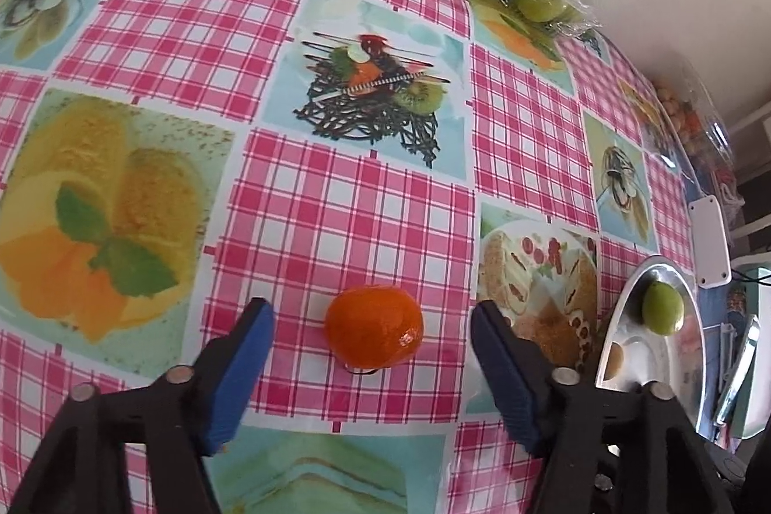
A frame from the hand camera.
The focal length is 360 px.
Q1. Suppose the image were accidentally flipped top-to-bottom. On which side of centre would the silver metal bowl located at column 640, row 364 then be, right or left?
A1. Right

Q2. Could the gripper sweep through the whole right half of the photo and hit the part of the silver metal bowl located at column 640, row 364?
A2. Yes

